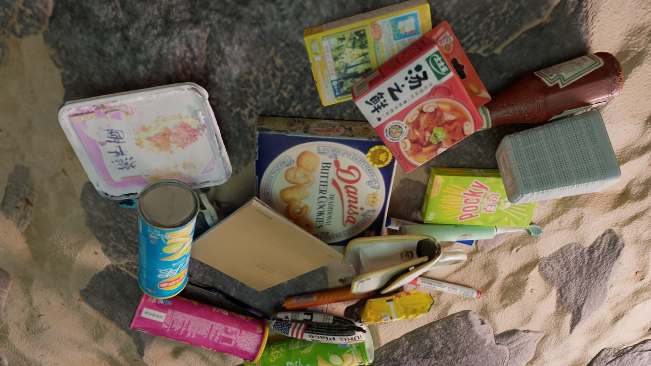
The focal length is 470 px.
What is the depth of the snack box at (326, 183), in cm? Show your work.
Edge pixels: (254, 183), (392, 183)
True size ~ 18.6 cm
Size in the image = 392 - 254 = 138 px
Distance from the camera = focal length * true size / size in the image = 470 * 18.6 / 138 = 63.3 cm
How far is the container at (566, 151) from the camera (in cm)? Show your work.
Edge pixels: (501, 179), (612, 145)
True size ~ 14.3 cm
Size in the image = sqrt((612 - 501)**2 + (179 - 145)**2) = 116 px
Distance from the camera = focal length * true size / size in the image = 470 * 14.3 / 116 = 57.9 cm
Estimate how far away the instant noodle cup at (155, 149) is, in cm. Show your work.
Edge pixels: (75, 153), (219, 129)
True size ~ 17.8 cm
Size in the image = sqrt((219 - 75)**2 + (153 - 129)**2) = 146 px
Distance from the camera = focal length * true size / size in the image = 470 * 17.8 / 146 = 57.3 cm
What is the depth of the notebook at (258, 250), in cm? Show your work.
Edge pixels: (191, 250), (341, 258)
True size ~ 21.3 cm
Size in the image = sqrt((341 - 191)**2 + (258 - 250)**2) = 150 px
Distance from the camera = focal length * true size / size in the image = 470 * 21.3 / 150 = 66.7 cm
